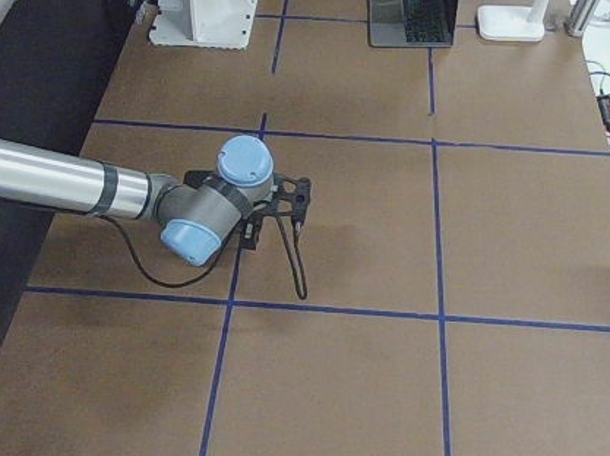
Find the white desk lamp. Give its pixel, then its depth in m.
(527, 22), 1.440 m
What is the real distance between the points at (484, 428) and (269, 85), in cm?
87.0
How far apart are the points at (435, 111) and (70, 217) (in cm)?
83.9
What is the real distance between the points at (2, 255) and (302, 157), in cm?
65.7
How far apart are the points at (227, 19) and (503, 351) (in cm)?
104.4
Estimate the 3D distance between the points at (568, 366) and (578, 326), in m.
0.079
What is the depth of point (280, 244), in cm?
109.1
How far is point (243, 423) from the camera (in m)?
0.907
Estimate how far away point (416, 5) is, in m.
1.502
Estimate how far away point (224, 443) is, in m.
0.890
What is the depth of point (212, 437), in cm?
89.4
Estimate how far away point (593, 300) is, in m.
1.028
